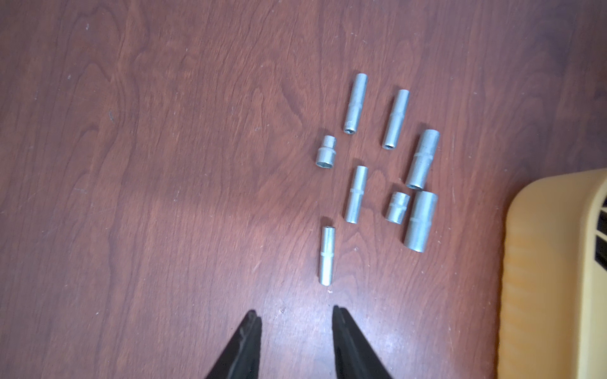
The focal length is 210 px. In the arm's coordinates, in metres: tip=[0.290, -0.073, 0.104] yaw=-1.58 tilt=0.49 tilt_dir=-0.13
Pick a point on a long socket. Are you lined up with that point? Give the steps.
Long socket: at (357, 191)
Where the gripper would land: (293, 254)
Offset right in the image ≈ 0.055 m
Offset up in the image ≈ 0.053 m
Image right, in the arm's axes = (cos(yaw), sin(yaw)) = (cos(-1.58), sin(-1.58)) = (-0.009, -1.000)
Image up, in the arm's axes = (-sin(yaw), cos(yaw)) = (1.000, -0.009)
Move = offset right × image right + offset up × image up = 0.055 × (-0.009, -1.000) + 0.053 × (1.000, -0.009) = (0.053, -0.055) m
Target = tip + move = (0.290, -0.073) + (0.053, -0.055) = (0.343, -0.128) m
Distance to move = √(0.053² + (-0.055)²) = 0.076 m
Lined up (within 0.02 m)? 0.076 ≥ 0.02, so no
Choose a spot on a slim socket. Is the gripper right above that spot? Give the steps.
Slim socket: at (428, 140)
Where the gripper would land: (293, 254)
Offset right in the image ≈ 0.117 m
Offset up in the image ≈ 0.094 m
Image right, in the arm's axes = (cos(yaw), sin(yaw)) = (cos(-1.58), sin(-1.58)) = (-0.009, -1.000)
Image up, in the arm's axes = (-sin(yaw), cos(yaw)) = (1.000, -0.009)
Move = offset right × image right + offset up × image up = 0.117 × (-0.009, -1.000) + 0.094 × (1.000, -0.009) = (0.093, -0.118) m
Target = tip + move = (0.290, -0.073) + (0.093, -0.118) = (0.383, -0.191) m
Distance to move = √(0.093² + (-0.118)²) = 0.150 m
Lined up (within 0.02 m)? 0.150 ≥ 0.02, so no
